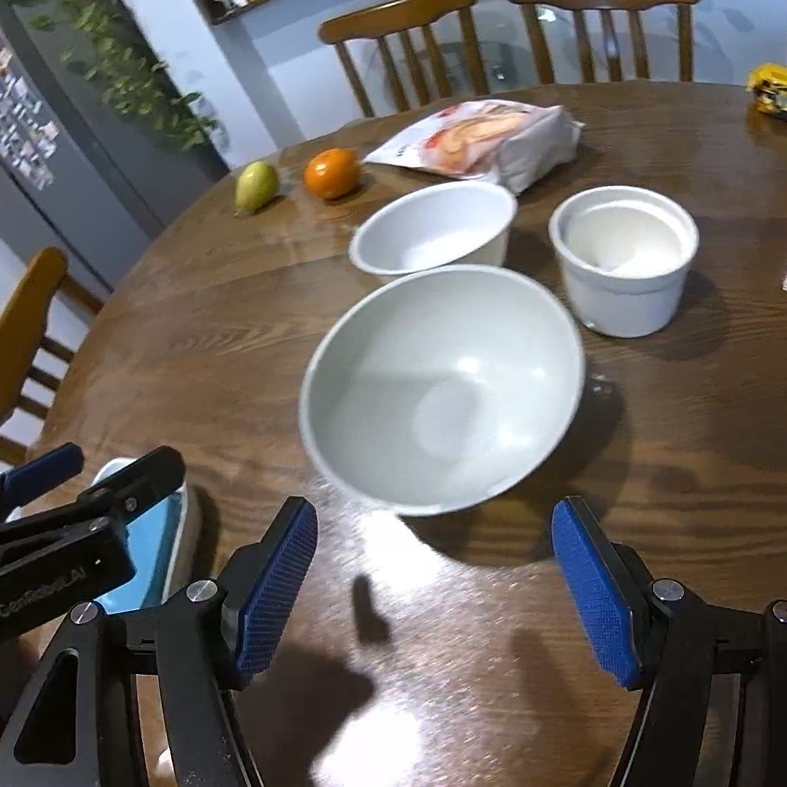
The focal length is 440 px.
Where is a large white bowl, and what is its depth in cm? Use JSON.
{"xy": [442, 387], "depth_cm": 26.0}
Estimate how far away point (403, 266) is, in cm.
32.5
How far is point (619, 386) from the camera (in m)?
0.235
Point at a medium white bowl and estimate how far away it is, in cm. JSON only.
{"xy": [432, 230], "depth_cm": 32.6}
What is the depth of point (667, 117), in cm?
37.5
